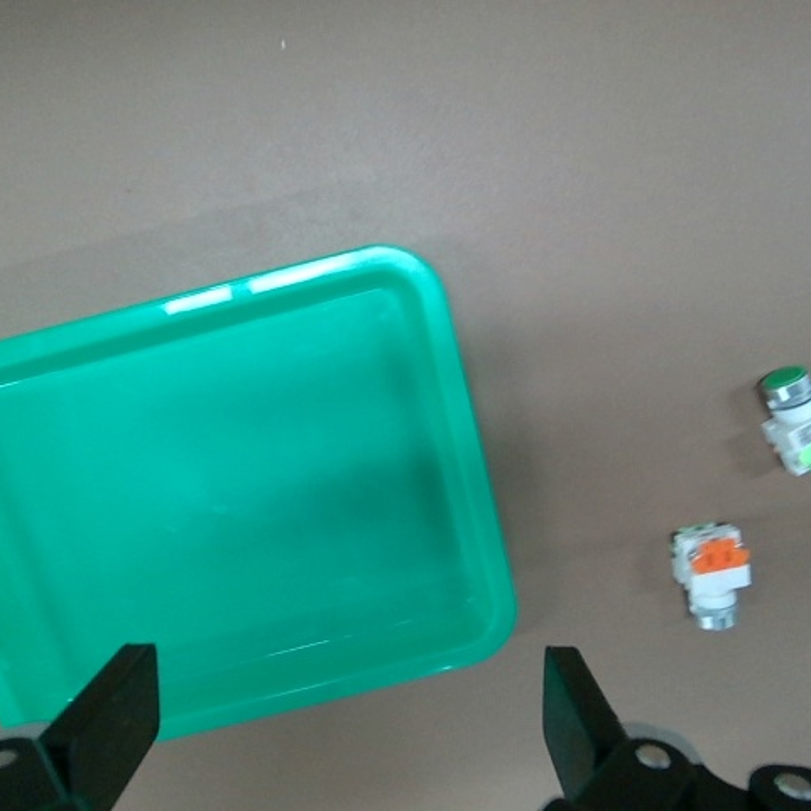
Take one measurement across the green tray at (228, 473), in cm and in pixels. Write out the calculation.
True size: about 26.3 cm
Edge pixels: (145, 302), (249, 719)
Size in the image = sqrt((249 - 145)^2 + (719 - 302)^2) = 430 px
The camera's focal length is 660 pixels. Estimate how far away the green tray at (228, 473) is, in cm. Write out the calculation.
Distance from the camera = focal length * true size / size in the image = 660 * 26.3 / 430 = 40.4 cm
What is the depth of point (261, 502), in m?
0.413
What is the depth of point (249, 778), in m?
0.452
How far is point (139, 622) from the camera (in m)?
0.426
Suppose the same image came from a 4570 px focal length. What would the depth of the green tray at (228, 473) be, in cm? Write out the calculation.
Distance from the camera = focal length * true size / size in the image = 4570 * 26.3 / 430 = 279.5 cm
